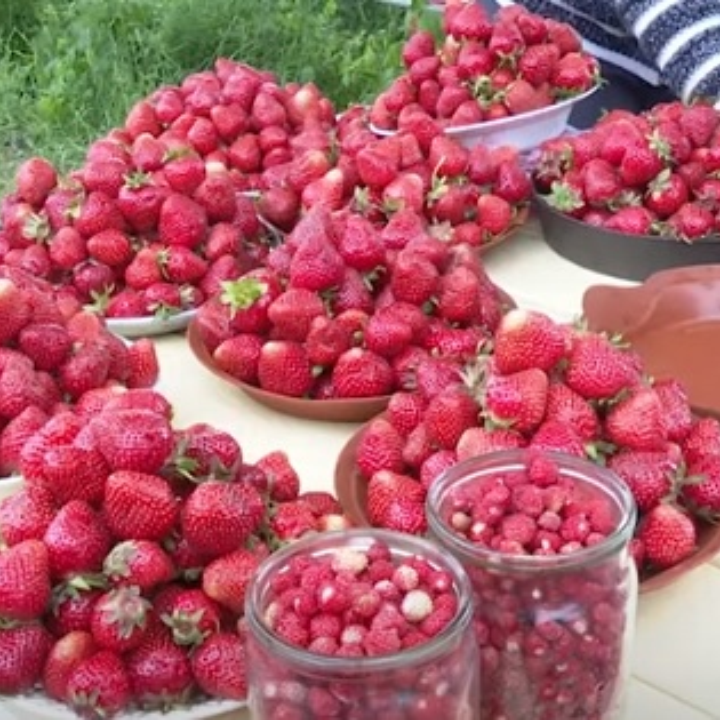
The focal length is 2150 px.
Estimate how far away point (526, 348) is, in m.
1.32
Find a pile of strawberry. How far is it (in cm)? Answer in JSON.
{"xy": [554, 417], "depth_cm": 130.1}
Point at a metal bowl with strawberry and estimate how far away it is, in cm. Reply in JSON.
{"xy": [675, 193], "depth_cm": 165.2}
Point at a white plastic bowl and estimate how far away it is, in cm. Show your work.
Position in the image: (515, 126)
Endpoints: (376, 133), (595, 92)
Apparent size = √((595 − 376)² + (133 − 92)²) = 223 px
True size ≈ 18.8 cm
Distance from the camera = focal length × true size ÷ apparent size = 2150 × 18.8 ÷ 223 = 181.3 cm
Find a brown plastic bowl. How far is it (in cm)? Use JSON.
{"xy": [650, 581], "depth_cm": 127.9}
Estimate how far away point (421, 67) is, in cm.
183.5
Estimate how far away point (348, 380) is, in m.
1.45
